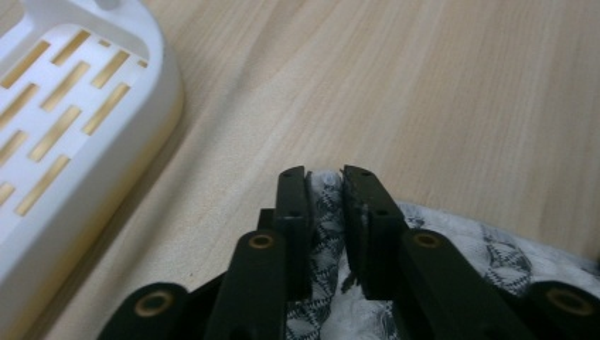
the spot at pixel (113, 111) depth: 0.093 meters.
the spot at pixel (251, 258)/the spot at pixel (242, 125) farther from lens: The spot at pixel (242, 125).
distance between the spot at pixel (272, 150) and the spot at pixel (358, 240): 0.053 meters.
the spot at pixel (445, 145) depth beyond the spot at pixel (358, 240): 0.045 meters.
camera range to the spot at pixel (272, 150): 0.118 meters.
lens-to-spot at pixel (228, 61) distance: 0.129 meters.
